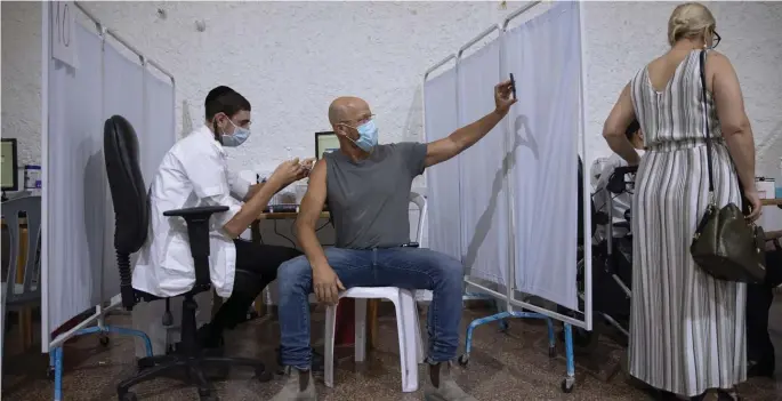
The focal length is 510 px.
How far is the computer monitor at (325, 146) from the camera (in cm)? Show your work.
Opposite edges: (319, 131), (319, 159)
True size ≈ 16.7 cm
Apparent size = 159 − 131 = 28 px
Distance = focal length × true size ÷ apparent size = 510 × 16.7 ÷ 28 = 304.2 cm
